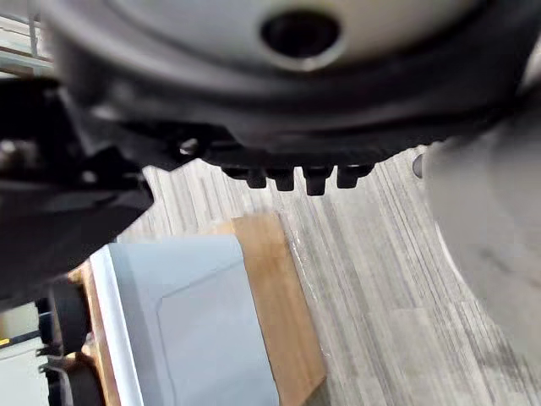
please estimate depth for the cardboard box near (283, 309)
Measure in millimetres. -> approximately 819 millimetres
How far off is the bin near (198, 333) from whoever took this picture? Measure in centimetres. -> approximately 57.6 centimetres
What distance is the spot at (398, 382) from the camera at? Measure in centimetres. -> approximately 73.7 centimetres
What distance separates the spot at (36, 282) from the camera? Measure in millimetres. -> approximately 67 millimetres
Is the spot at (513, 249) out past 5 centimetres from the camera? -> yes
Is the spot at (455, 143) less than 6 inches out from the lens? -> yes
